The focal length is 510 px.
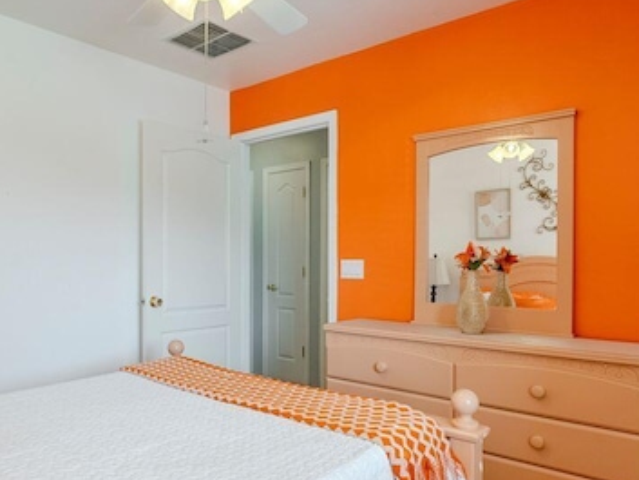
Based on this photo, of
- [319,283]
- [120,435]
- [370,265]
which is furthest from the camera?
[319,283]

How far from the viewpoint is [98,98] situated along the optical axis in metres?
2.99

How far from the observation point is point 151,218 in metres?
3.13

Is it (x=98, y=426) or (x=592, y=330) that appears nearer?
(x=98, y=426)

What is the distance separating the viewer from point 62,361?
2.72 meters

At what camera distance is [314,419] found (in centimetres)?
153

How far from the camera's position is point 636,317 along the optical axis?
2.29 metres

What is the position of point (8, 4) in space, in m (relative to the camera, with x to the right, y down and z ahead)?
(-1.56, -1.17, 2.47)

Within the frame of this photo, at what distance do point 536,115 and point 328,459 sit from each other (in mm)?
1996

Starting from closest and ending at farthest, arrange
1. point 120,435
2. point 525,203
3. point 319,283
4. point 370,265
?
1. point 120,435
2. point 525,203
3. point 370,265
4. point 319,283

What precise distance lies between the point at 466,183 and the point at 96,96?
218 cm

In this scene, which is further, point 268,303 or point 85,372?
point 268,303

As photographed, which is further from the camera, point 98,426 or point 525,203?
point 525,203

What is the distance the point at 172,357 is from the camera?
2.44 metres

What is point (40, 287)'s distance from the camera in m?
2.66

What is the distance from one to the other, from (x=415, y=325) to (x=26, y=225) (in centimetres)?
217

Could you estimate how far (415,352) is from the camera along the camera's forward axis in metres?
2.47

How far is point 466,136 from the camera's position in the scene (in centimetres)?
275

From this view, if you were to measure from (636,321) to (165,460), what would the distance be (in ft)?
6.69

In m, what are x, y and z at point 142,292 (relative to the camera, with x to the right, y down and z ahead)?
(-1.12, 0.33, 3.08)

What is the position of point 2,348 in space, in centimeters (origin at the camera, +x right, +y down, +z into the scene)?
(-165, 57, 247)

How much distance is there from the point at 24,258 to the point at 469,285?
7.58 feet

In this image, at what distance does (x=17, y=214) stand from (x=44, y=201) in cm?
16
